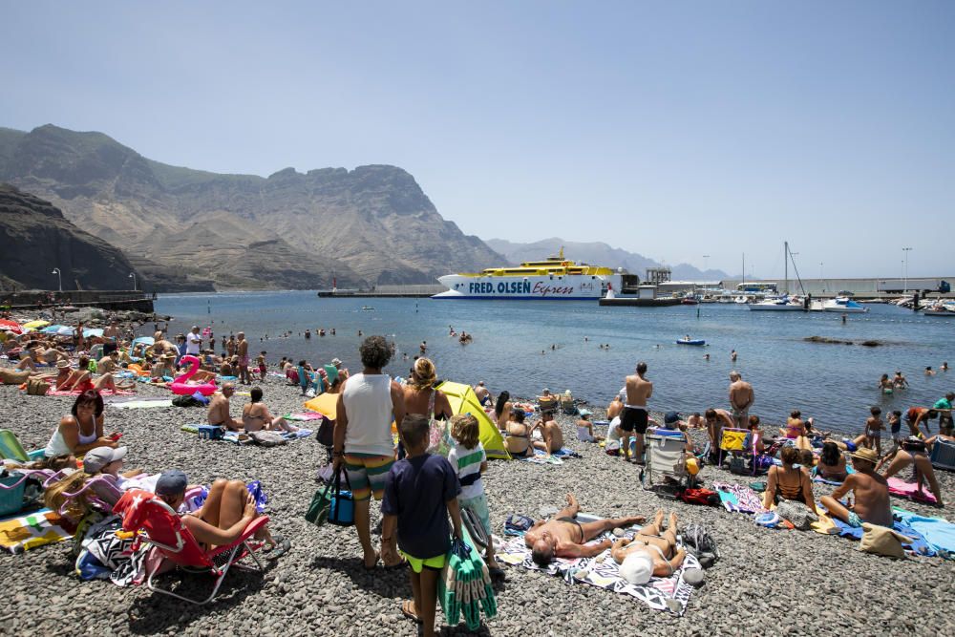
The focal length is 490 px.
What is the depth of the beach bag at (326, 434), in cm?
680.5
